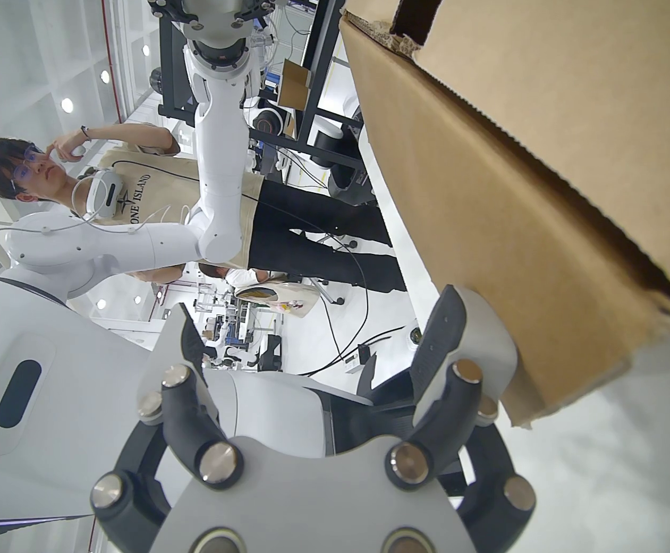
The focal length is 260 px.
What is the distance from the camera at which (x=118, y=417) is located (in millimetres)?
291

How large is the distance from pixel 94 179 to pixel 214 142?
63.3cm

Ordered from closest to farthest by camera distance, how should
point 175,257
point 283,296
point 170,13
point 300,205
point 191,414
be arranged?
1. point 191,414
2. point 170,13
3. point 175,257
4. point 300,205
5. point 283,296

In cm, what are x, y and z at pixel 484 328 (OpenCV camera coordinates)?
(4.5, 1.6, 7.8)

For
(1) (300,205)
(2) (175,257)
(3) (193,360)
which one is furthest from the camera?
(1) (300,205)

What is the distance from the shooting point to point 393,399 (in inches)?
23.27

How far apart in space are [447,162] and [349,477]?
0.097m

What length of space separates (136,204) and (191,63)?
652 millimetres

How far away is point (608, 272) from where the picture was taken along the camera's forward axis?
0.042 meters

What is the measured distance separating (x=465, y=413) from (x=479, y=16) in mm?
106

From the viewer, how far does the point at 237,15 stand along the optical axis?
0.751 feet

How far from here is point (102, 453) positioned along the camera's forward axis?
10.48 inches

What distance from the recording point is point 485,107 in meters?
0.063

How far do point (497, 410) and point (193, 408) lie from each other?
86mm

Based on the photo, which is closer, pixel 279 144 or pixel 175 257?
pixel 175 257

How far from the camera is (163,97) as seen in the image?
0.559m

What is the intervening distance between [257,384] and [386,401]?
32.1 cm

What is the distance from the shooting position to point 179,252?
49.9cm

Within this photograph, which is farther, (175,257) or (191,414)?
(175,257)

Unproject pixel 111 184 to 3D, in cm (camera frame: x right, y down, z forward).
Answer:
(-69.3, -28.3, 74.5)

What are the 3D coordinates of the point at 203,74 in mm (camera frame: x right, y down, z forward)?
(-172, -264, 316)

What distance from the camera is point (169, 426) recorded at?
0.064m

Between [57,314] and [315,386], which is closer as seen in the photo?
[57,314]
